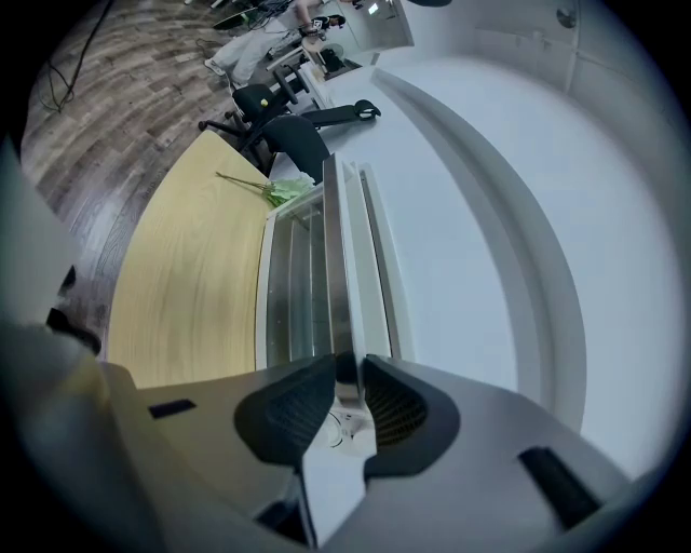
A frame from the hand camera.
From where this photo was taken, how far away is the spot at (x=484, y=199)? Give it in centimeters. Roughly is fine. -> about 55 cm
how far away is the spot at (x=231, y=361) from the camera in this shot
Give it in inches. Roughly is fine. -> about 9 in
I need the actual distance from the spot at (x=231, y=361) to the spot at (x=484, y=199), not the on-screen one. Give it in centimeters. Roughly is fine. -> about 97 cm
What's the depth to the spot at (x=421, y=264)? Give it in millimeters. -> about 597 mm
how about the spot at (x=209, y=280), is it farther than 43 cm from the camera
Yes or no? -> no
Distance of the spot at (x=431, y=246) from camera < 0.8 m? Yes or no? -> yes
